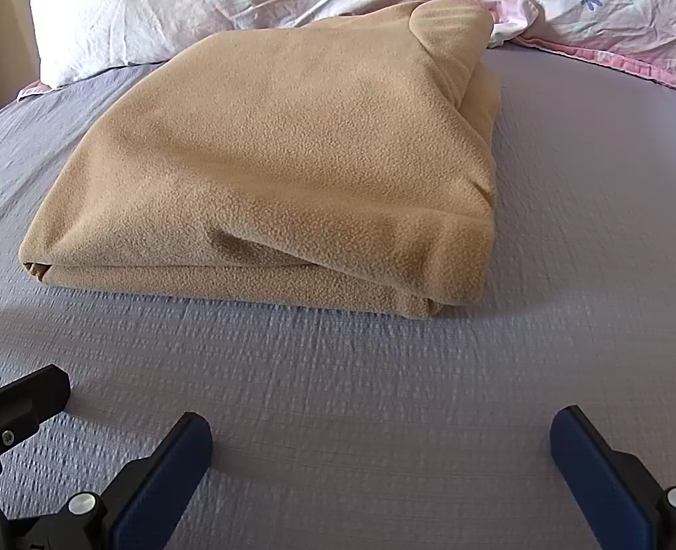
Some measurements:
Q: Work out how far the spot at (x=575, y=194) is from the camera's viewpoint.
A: Around 25.4cm.
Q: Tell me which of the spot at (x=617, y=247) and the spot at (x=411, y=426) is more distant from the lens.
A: The spot at (x=617, y=247) is the more distant one.
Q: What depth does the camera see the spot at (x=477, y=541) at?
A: Estimated at 13.3cm.
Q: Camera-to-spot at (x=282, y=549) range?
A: Its depth is about 14.1cm.
